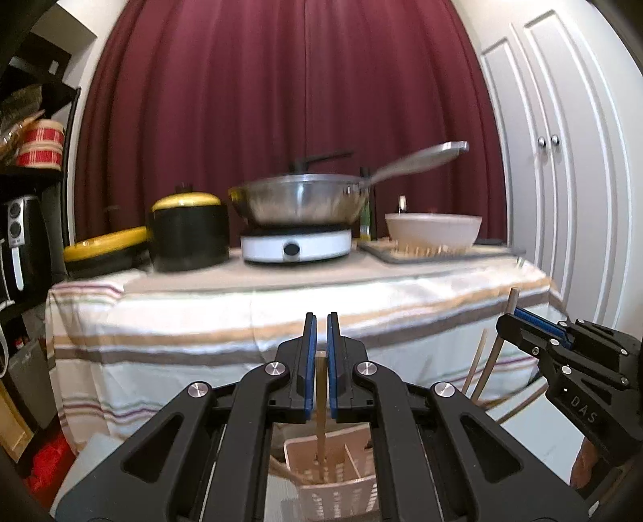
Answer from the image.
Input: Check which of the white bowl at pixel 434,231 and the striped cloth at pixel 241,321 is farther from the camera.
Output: white bowl
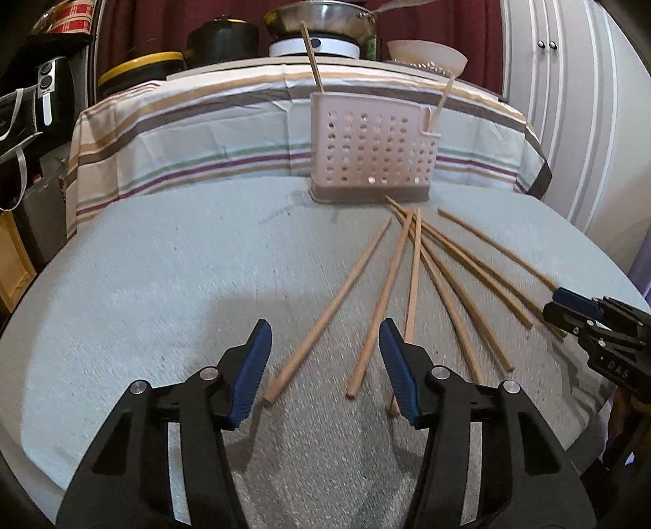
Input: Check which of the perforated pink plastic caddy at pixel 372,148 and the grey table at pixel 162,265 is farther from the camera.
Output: perforated pink plastic caddy
